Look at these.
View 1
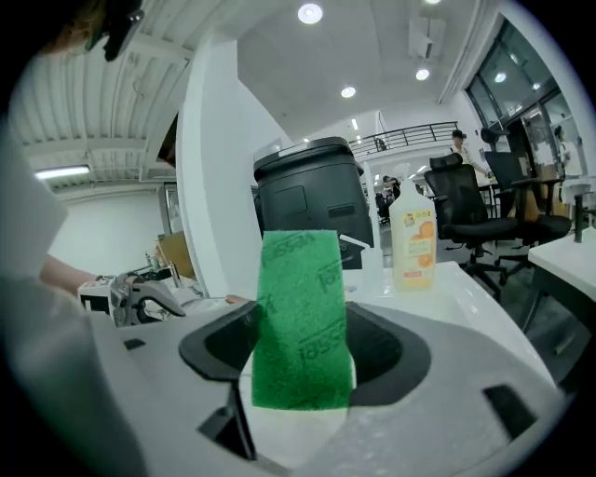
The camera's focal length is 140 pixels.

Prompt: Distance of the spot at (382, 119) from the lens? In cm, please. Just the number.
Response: 337.9

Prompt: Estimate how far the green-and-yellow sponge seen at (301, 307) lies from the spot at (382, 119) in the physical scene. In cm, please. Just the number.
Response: 567.9

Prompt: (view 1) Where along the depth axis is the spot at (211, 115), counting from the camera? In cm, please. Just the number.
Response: 45.0

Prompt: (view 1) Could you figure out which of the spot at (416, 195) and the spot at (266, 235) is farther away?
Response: spot at (416, 195)

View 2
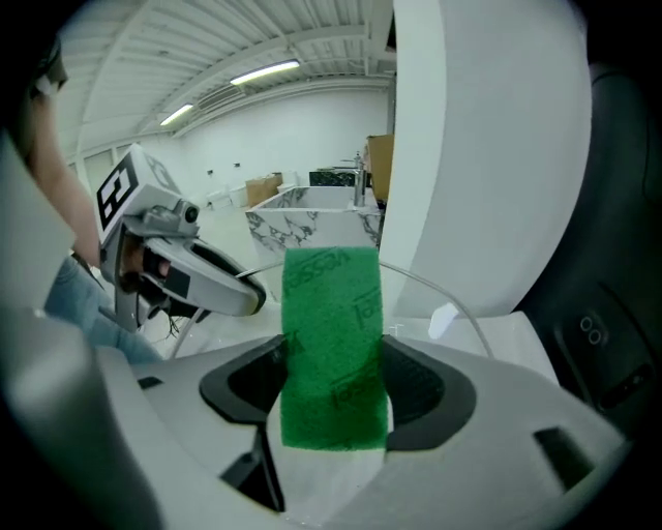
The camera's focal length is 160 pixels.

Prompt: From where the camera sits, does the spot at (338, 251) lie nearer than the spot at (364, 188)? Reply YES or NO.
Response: YES.

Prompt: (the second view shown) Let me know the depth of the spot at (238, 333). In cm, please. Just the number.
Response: 16.7

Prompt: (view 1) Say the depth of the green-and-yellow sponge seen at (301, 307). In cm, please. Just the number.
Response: 9.3

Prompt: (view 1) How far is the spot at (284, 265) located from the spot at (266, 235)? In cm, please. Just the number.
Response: 2.9

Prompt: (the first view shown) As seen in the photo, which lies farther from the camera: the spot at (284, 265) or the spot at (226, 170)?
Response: spot at (226, 170)

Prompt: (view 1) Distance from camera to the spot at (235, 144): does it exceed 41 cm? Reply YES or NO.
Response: YES.

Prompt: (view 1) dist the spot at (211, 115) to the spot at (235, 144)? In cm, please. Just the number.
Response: 17.9

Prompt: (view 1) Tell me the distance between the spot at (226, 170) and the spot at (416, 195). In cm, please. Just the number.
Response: 65.5

